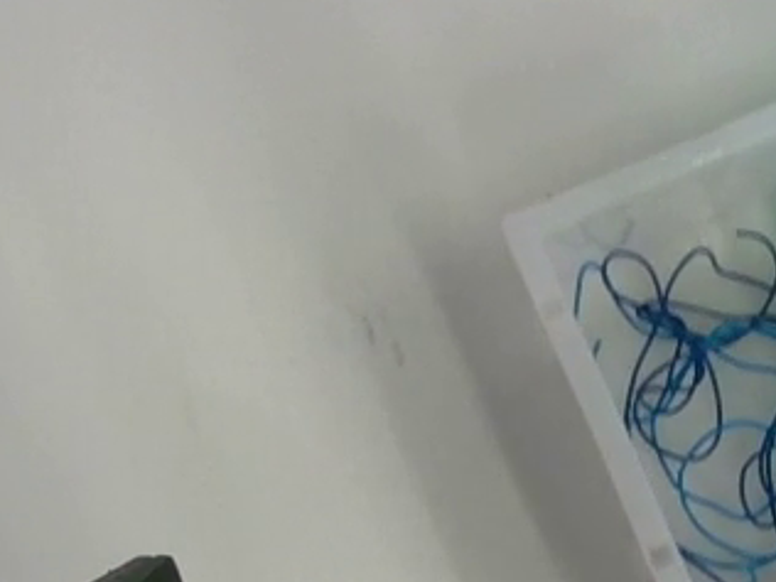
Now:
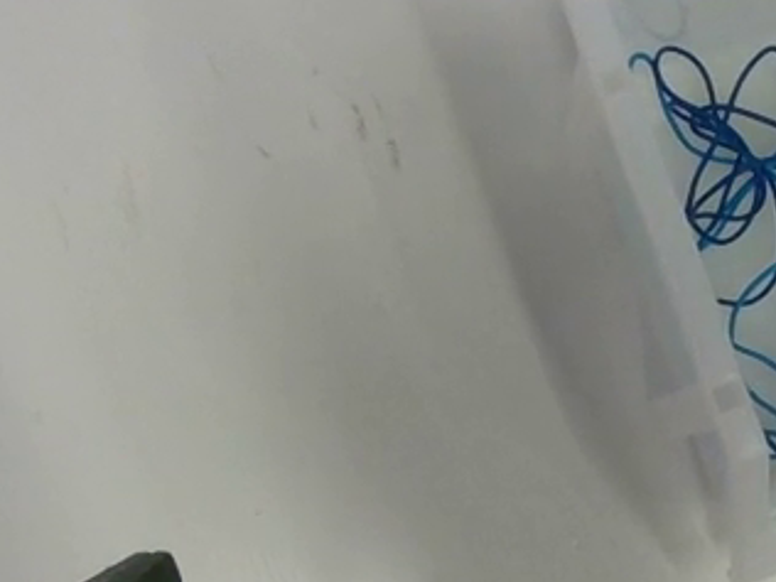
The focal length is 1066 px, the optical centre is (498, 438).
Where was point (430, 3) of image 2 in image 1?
[421, 229]
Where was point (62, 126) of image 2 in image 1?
[132, 353]
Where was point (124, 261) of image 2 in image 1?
[185, 458]
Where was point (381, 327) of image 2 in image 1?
[396, 499]
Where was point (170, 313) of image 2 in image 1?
[224, 498]
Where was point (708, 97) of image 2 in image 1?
[653, 288]
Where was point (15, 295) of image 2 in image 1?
[101, 492]
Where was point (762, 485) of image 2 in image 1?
out of view
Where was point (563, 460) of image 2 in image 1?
out of view
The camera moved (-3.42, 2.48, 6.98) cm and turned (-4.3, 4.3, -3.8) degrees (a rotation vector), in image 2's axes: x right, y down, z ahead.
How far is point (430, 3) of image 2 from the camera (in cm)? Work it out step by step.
Match in image 1: (421, 229)
Lens distortion: small
Without the rotation = (421, 229) rotated by (4.3, -4.3, 3.8) degrees = (355, 135)
Shift in y = 135 − 3 = 132 px
Pixels from centre = 135 − 438 = -303 px
Depth = (focal length × move down − pixels from centre × move ahead) / shift = (1066 × 2.48 − (-303) × 6.98) / 132 = (2643.68 − (-2114.94)) / 132 = 4758.62 / 132 = 36.1 cm
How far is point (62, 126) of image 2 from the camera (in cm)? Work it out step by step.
Match in image 1: (132, 353)
Lens distortion: small
Without the rotation = (132, 353) rotated by (4.3, -4.3, 3.8) degrees = (45, 240)
Shift in y = 240 − 126 = 114 px
Pixels from centre = 240 − 438 = -198 px
Depth = (focal length × move down − pixels from centre × move ahead) / shift = (1066 × 2.48 − (-198) × 6.98) / 114 = (2643.68 − (-1382.04)) / 114 = 4025.72 / 114 = 35.3 cm
